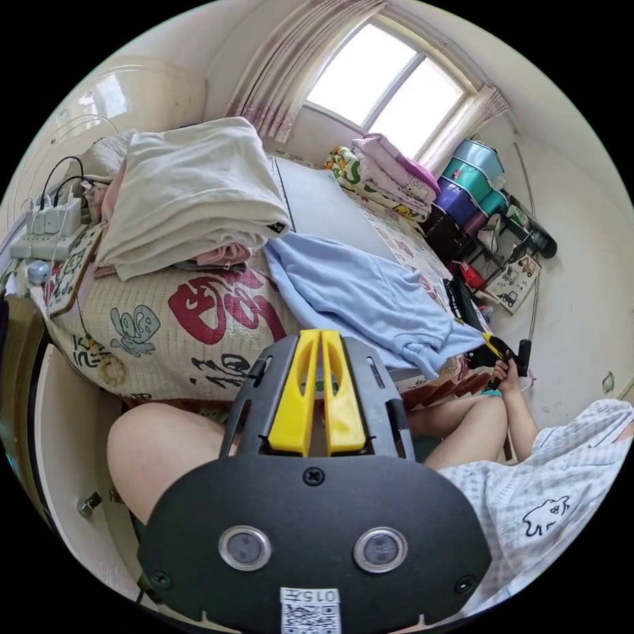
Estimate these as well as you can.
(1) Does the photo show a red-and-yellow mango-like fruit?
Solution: No
(2) Where along the depth axis is the spot at (254, 231), counting from the camera? (in centimetres)
Solution: Approx. 24.9 centimetres
(3) The spot at (414, 384) is how far from the camera? (in centimetres)
Solution: Approx. 45.5 centimetres
(4) Has the bed located at (194, 327) got more than 18 centimetres of space between it and the camera? It may not be in the frame, in which case answer "unknown".
Solution: Yes
